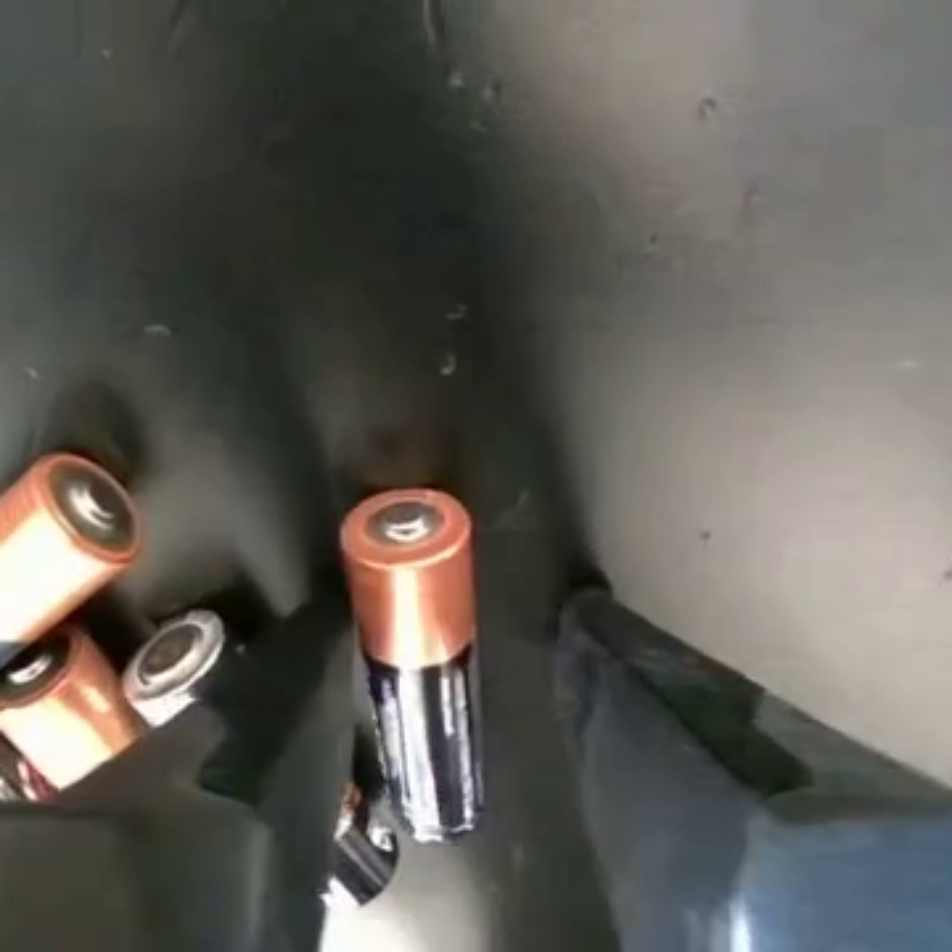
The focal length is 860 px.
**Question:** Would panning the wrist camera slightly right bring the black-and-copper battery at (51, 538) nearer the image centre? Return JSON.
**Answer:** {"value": "no"}

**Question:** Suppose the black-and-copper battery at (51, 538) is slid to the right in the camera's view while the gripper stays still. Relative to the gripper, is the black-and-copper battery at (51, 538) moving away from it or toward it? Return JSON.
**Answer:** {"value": "toward it"}

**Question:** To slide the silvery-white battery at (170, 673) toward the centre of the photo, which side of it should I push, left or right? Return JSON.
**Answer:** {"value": "left"}

